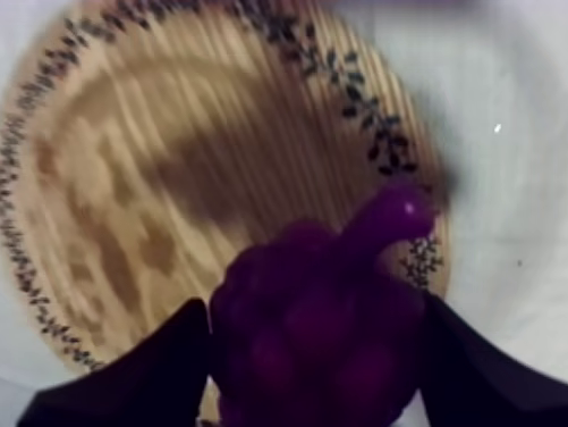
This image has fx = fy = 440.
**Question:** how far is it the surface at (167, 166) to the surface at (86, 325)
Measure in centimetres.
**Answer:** roughly 14.1cm

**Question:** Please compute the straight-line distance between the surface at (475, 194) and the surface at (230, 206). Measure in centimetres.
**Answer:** roughly 13.1cm

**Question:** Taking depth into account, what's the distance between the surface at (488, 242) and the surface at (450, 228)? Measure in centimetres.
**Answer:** roughly 2.3cm

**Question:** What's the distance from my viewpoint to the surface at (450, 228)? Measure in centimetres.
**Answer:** roughly 22.3cm

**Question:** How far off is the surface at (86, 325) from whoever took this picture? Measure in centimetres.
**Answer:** roughly 28.9cm

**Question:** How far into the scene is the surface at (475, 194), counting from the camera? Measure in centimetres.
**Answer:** roughly 21.5cm

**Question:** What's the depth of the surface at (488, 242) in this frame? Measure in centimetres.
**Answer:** roughly 22.1cm

